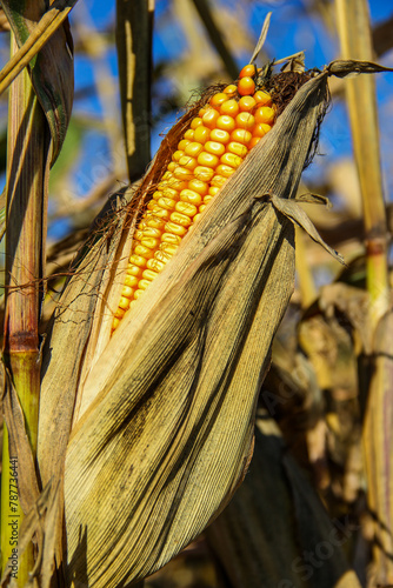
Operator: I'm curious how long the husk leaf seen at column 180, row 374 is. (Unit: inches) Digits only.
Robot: 8.7
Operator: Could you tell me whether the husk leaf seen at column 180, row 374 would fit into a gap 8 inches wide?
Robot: yes
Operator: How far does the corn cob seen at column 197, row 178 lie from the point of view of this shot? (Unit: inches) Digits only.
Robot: 12.2
